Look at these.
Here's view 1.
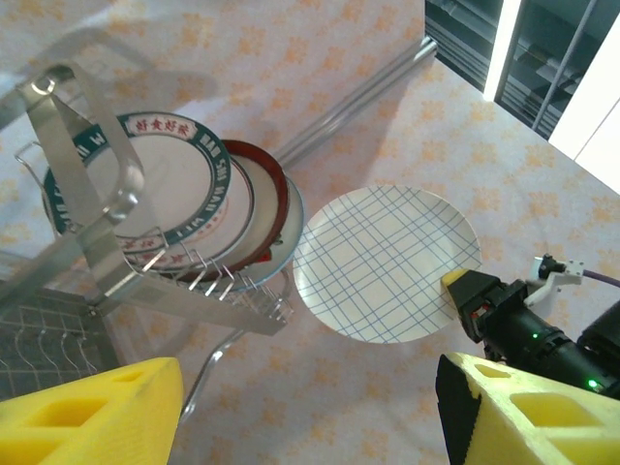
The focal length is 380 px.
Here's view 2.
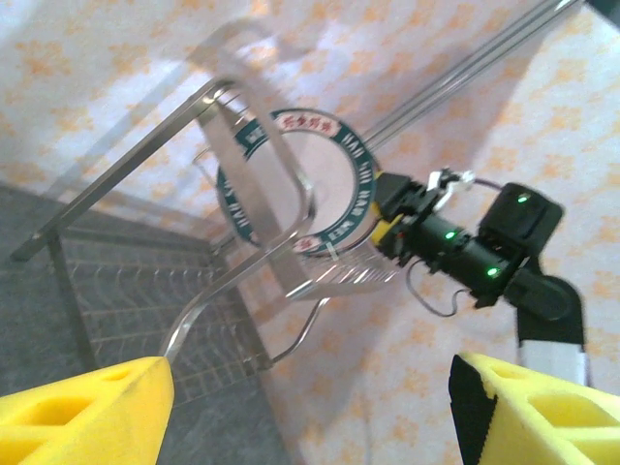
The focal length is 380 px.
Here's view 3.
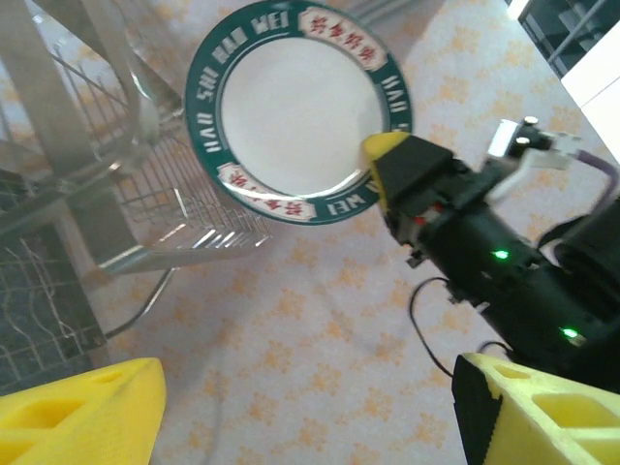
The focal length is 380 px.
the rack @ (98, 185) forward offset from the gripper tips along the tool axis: 13 centimeters
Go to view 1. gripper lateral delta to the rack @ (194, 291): 11 centimeters to the left
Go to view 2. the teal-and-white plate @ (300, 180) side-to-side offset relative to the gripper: 1 centimeter to the left
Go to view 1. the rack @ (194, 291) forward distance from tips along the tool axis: 23 centimeters
